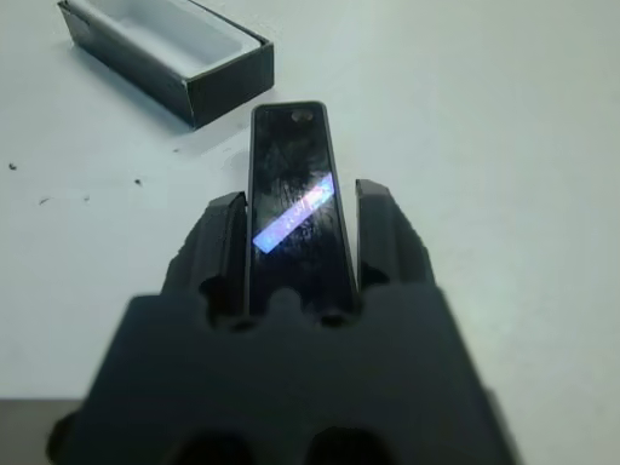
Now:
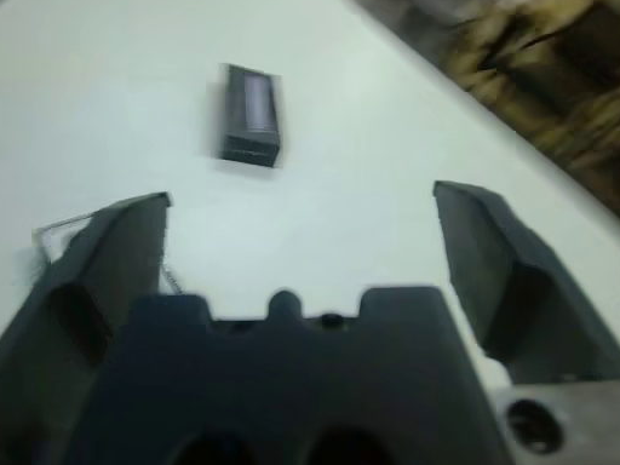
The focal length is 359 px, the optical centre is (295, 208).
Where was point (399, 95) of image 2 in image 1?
out of view
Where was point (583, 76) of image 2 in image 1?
out of view
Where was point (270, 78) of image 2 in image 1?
out of view
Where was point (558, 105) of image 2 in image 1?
out of view
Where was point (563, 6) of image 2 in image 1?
out of view
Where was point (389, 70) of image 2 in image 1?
out of view
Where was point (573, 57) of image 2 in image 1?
out of view
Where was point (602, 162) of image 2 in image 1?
out of view
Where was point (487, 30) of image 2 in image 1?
out of view
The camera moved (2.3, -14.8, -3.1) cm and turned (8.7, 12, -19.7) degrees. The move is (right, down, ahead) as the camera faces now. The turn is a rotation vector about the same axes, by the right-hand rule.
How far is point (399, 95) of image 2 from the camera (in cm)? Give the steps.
In image 1: out of view, so can't triangulate
Depth by eye: about 55.2 cm
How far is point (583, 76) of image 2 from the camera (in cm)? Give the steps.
In image 1: out of view, so can't triangulate
Depth by eye: about 229.2 cm
